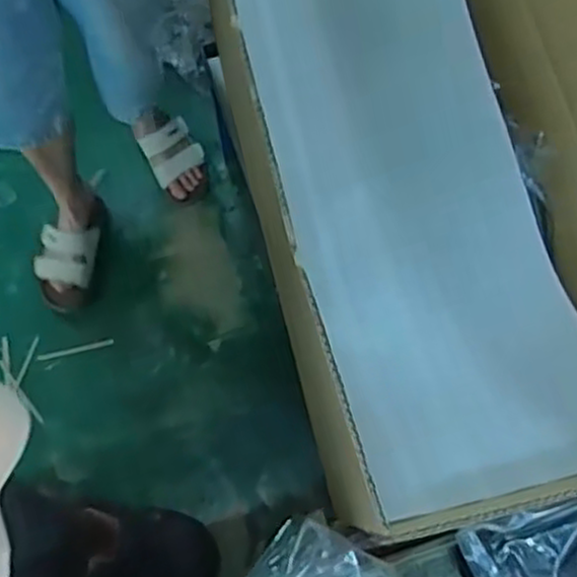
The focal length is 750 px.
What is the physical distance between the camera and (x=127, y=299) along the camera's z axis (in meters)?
1.49

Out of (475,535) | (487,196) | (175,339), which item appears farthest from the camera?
(175,339)

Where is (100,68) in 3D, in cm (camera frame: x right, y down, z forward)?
(-25.9, -30.4, 105.8)

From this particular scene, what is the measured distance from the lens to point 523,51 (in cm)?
81.2

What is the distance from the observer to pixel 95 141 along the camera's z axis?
1.53m

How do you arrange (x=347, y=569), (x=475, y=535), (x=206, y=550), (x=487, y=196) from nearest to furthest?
(x=475, y=535), (x=347, y=569), (x=487, y=196), (x=206, y=550)

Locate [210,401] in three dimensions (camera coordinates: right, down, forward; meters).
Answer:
(-0.149, 0.216, 1.439)

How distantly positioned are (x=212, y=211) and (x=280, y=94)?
69.7 cm

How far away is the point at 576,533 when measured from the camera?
58.1 cm

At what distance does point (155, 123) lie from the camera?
1520 millimetres

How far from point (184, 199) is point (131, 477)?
55.2 cm

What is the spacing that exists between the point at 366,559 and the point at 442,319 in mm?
247

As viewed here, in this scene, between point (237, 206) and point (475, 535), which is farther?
point (237, 206)

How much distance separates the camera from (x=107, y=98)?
1.11 metres

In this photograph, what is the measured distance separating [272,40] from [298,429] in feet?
2.58

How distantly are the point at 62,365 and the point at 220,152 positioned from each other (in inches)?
21.12

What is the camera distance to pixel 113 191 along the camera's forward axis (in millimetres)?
1572

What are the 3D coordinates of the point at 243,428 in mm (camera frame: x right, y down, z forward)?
(-85, 266, 1424)

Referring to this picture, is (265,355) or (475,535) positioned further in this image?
(265,355)

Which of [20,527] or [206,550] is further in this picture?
[206,550]

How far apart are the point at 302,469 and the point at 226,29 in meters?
0.96

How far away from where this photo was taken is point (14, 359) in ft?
4.81

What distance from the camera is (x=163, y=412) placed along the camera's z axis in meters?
1.44
